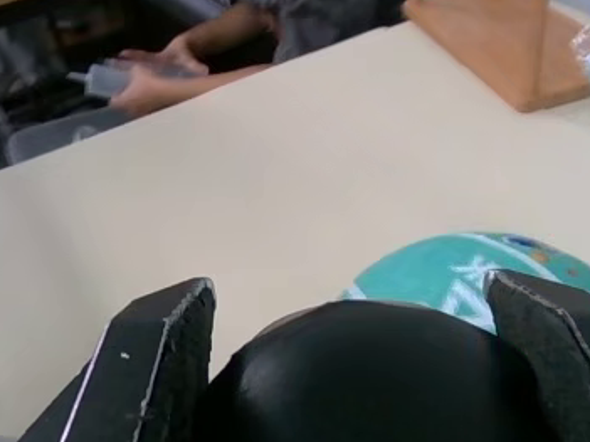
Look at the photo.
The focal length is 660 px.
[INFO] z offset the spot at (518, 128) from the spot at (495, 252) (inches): 15.0
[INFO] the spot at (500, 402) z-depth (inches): 3.0
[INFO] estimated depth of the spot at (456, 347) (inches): 3.2
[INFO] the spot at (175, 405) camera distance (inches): 2.9
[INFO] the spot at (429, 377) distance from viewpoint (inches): 3.0
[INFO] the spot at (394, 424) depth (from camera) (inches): 2.8
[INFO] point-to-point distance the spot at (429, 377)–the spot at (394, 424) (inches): 0.3
